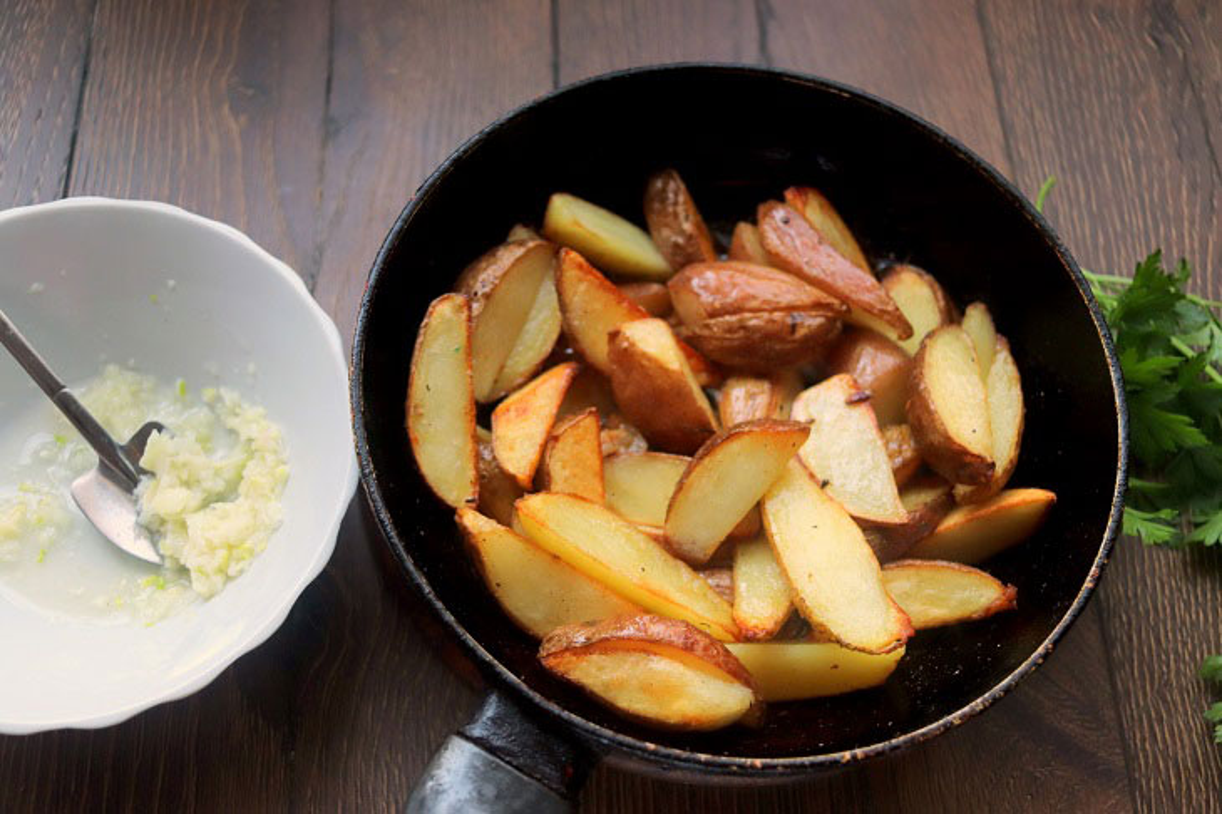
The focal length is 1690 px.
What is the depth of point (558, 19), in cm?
72.1
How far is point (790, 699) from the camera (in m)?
0.54
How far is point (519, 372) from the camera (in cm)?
59.0
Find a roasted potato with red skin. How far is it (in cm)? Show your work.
Position in the image: (655, 672)
Opposite edges: (543, 642), (760, 702)
Size in pixels = √((760 - 543)² + (702 - 642)²) = 225 px
Actual size ≈ 6.8 cm
Distance = focal length × actual size / size in pixels = 1690 × 6.8 / 225 = 51.1 cm
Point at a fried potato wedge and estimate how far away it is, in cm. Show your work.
Position in the image: (623, 560)
Opposite edges: (521, 499), (737, 628)
Size in pixels = √((737 - 521)² + (628 - 499)²) = 252 px
Actual size ≈ 7.9 cm
Distance = focal length × actual size / size in pixels = 1690 × 7.9 / 252 = 53.0 cm
